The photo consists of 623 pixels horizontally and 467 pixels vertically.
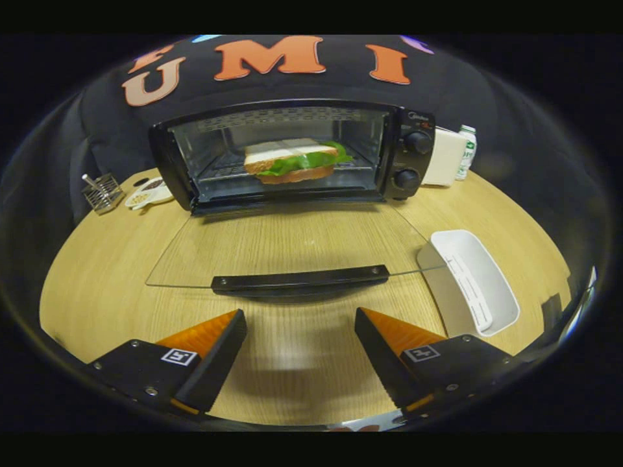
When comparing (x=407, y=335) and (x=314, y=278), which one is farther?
(x=314, y=278)

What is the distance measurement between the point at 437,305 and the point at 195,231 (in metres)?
0.337

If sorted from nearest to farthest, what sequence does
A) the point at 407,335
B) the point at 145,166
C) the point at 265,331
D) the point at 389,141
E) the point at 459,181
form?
1. the point at 407,335
2. the point at 265,331
3. the point at 389,141
4. the point at 459,181
5. the point at 145,166

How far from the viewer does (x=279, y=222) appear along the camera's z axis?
0.292 meters

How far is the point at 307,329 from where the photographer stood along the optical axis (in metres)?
0.174

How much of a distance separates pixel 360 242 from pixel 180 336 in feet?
0.734

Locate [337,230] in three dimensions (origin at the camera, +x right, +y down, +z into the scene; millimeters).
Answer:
(34, -5, 279)

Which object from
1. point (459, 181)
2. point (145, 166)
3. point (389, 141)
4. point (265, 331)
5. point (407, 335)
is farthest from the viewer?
point (145, 166)

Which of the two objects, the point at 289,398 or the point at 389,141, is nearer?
the point at 289,398

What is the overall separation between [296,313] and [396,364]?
0.127m

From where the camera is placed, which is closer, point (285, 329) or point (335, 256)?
point (285, 329)

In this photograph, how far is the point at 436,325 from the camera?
0.166 meters

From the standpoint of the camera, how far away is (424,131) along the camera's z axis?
227mm

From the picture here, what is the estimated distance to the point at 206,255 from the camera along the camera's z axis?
9.67 inches

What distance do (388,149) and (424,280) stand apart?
0.194 meters

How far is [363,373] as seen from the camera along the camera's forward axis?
0.137m

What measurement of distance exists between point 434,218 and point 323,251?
0.201 meters

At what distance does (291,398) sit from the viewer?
0.119 metres

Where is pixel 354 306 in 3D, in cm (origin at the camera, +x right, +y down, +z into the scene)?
(4.2, 8.0, 19.2)

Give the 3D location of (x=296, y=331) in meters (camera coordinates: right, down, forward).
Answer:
(-0.012, 0.101, 0.171)

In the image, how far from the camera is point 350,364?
0.145m

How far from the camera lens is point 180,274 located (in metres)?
0.222

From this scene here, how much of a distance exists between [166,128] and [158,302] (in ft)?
0.811
